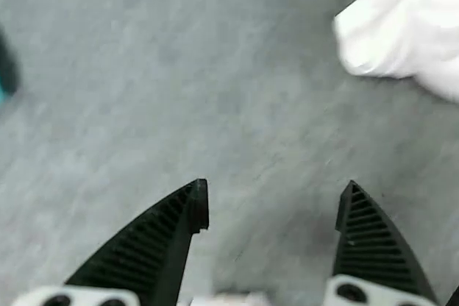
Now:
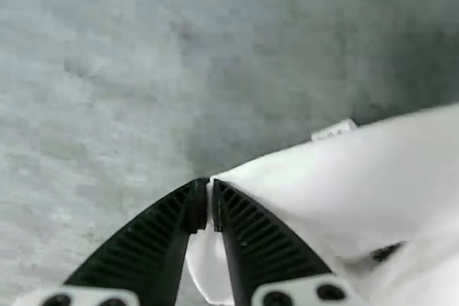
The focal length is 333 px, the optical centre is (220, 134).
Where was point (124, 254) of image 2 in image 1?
on the gripper
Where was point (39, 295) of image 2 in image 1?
on the gripper
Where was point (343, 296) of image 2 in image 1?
on the gripper
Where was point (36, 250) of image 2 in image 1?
[209, 57]
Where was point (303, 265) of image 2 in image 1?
on the gripper
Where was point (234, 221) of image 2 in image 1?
on the gripper
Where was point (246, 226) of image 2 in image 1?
on the gripper
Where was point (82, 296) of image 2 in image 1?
on the gripper
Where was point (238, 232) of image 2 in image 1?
on the gripper
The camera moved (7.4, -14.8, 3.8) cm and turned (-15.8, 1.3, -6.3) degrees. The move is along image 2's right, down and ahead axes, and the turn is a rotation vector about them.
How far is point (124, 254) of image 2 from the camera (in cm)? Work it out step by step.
Match in image 1: it moves with the camera, so can't triangulate
Estimated depth: about 9.0 cm
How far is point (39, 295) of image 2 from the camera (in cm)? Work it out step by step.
Match in image 1: it moves with the camera, so can't triangulate
Estimated depth: about 7.2 cm
